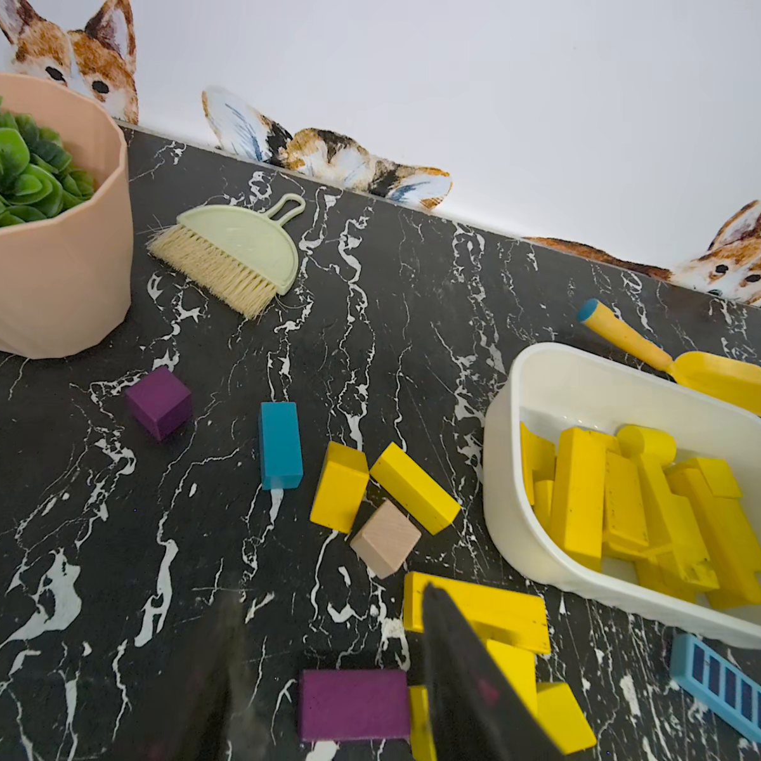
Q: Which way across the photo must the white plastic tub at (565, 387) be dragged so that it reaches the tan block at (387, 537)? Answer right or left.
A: left
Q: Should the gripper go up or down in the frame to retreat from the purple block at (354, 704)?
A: up
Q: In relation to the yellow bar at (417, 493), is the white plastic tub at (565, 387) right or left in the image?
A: right
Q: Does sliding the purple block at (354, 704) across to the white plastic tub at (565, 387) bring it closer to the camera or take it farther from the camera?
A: farther
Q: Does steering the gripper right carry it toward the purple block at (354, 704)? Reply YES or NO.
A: YES
